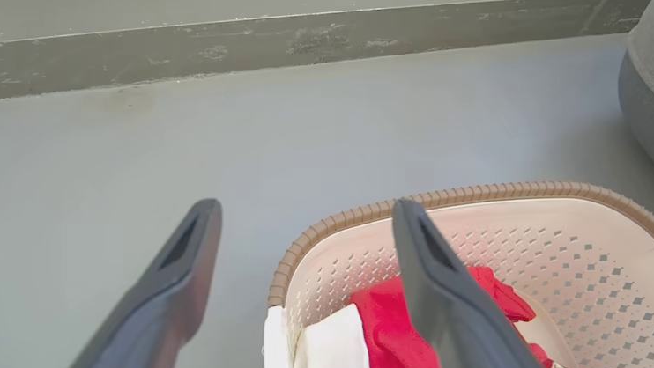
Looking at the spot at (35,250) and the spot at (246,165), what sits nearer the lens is the spot at (35,250).
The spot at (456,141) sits twenty-one inches from the camera.
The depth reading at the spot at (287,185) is eighteen inches.
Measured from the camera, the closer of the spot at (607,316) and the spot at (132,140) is the spot at (607,316).
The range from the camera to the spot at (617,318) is fourteen inches.
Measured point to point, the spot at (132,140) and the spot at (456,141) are fifteen inches apart.
